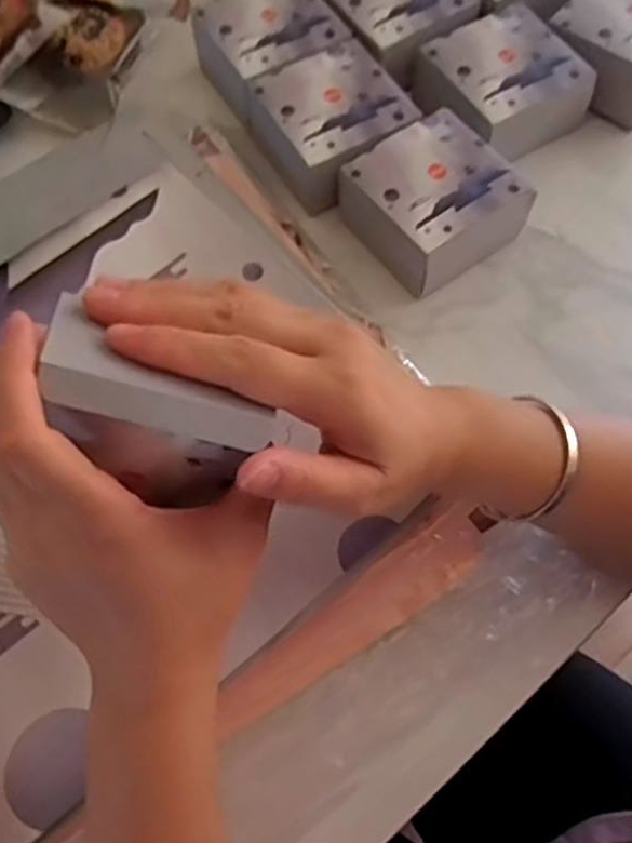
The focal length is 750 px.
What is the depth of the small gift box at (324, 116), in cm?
51.6
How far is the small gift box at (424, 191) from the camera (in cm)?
48.4
